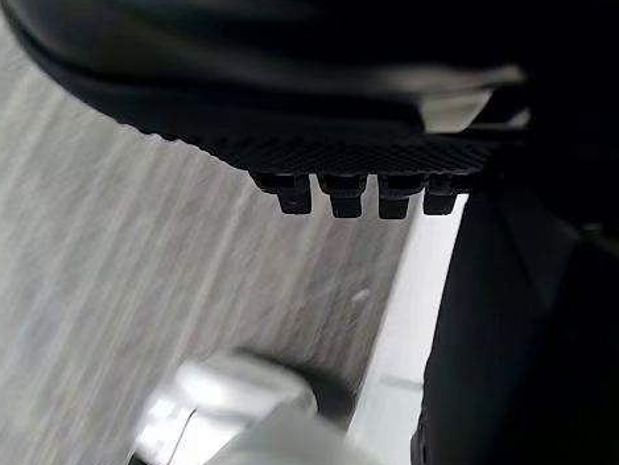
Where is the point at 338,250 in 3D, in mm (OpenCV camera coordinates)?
(46, 28, 627)

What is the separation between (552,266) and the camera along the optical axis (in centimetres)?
4.2

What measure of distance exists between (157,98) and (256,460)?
13.2cm

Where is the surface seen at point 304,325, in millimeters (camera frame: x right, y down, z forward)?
(-8, 141, 593)

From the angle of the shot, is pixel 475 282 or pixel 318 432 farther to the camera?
pixel 318 432

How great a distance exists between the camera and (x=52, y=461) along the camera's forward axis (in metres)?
0.541

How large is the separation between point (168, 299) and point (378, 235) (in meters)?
0.330

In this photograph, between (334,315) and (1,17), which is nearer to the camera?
(334,315)

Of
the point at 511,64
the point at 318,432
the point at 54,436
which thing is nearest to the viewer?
the point at 511,64

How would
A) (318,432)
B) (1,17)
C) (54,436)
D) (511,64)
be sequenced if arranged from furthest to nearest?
(1,17) > (54,436) > (318,432) > (511,64)

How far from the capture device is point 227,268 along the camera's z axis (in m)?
0.616

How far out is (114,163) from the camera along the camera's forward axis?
2.162 ft

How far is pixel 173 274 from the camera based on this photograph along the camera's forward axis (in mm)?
613

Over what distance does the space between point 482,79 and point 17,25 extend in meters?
0.053

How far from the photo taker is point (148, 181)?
65.2cm

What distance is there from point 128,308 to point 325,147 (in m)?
0.607

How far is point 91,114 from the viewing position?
680 mm

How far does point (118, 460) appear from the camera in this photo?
0.542m

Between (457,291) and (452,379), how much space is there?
0.014 metres

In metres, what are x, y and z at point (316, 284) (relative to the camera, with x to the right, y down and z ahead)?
(0.011, 0.081, 0.611)

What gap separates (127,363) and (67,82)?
60.2 cm

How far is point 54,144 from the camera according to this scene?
0.664 m
